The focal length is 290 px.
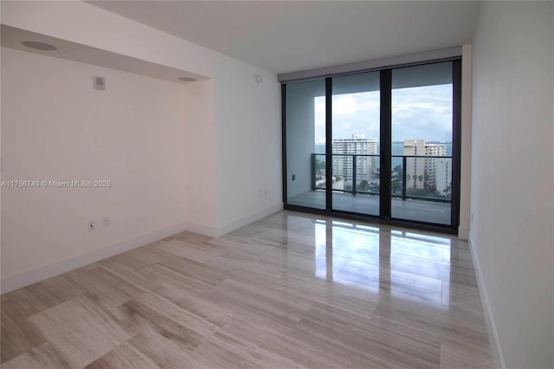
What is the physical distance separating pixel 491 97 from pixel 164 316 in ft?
9.52

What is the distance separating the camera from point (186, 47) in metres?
3.42

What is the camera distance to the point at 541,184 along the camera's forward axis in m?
1.06

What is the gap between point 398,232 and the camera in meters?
4.10

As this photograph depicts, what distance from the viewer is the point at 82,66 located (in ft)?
9.93

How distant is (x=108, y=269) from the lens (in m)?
3.05

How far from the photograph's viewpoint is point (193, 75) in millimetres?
3648

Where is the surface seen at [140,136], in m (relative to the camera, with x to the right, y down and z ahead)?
(-1.70, -0.60, 3.67)

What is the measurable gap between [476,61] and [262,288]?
3071 mm

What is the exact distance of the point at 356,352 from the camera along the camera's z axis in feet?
5.99

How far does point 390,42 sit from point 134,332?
385 cm

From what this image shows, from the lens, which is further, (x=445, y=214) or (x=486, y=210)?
(x=445, y=214)

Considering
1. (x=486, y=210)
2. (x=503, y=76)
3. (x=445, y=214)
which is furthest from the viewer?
(x=445, y=214)

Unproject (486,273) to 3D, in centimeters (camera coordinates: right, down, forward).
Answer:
(159, 68, 224)

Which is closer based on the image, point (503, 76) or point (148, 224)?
point (503, 76)

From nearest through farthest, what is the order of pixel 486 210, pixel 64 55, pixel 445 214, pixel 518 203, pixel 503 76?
pixel 518 203
pixel 503 76
pixel 486 210
pixel 64 55
pixel 445 214

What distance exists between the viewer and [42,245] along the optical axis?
2824 mm

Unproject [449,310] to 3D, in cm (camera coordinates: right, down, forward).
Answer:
(132, 96, 224)

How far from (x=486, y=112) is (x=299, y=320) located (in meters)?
2.19

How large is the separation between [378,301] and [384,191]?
2.39 m

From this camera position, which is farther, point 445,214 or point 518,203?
point 445,214

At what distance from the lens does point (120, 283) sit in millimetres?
2746

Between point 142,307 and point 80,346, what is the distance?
0.49 m
